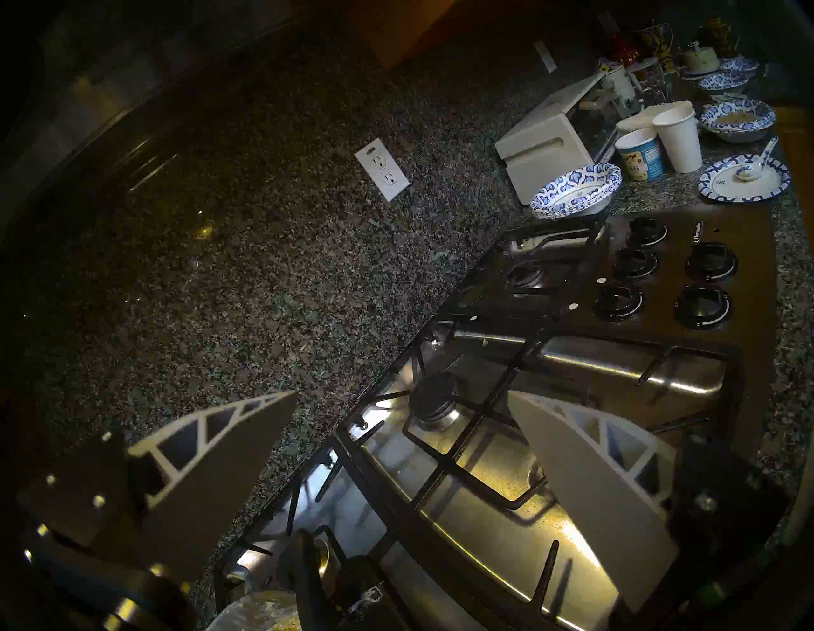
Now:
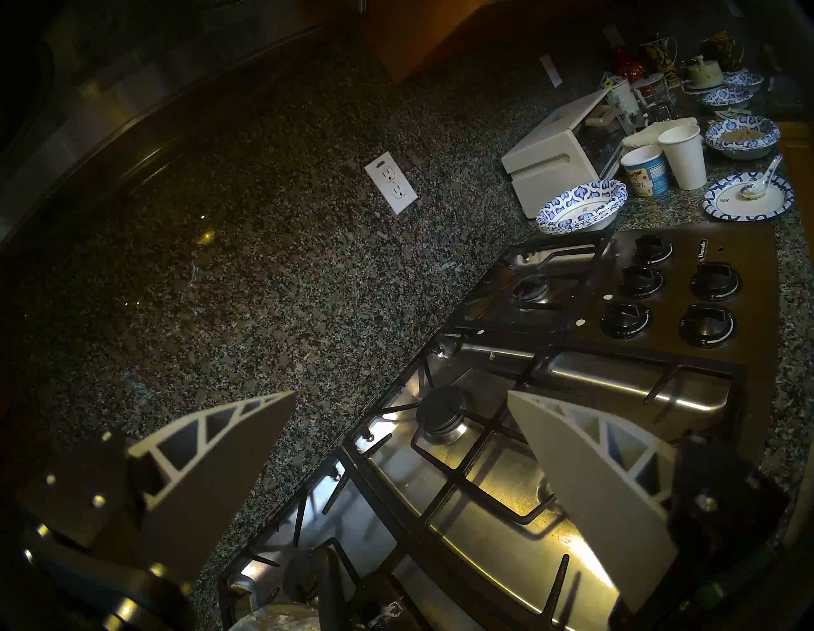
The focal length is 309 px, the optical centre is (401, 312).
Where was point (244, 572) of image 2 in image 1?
[240, 561]
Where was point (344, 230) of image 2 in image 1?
[334, 218]
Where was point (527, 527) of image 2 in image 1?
[517, 512]
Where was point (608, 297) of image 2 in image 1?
[602, 280]
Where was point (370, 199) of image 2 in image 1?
[361, 186]
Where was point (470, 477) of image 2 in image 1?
[460, 463]
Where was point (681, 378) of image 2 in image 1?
[675, 360]
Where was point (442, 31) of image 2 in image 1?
[430, 15]
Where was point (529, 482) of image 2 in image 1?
[520, 467]
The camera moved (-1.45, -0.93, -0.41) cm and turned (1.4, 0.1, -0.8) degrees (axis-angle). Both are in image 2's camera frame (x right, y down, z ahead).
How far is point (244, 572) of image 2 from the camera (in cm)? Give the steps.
Same point in image 1: (240, 561)
Lens distortion: too large to triangulate
Estimated depth ≈ 40.2 cm
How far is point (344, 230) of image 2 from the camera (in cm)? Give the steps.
Same point in image 1: (334, 218)
Lens distortion: small
Corrected for the turn = (334, 218) rotated by (-1.4, -0.1, 0.8) degrees = (335, 225)
Disparity in x = 335 - 344 = -9 px, too small to triangulate
Estimated depth ≈ 57.3 cm
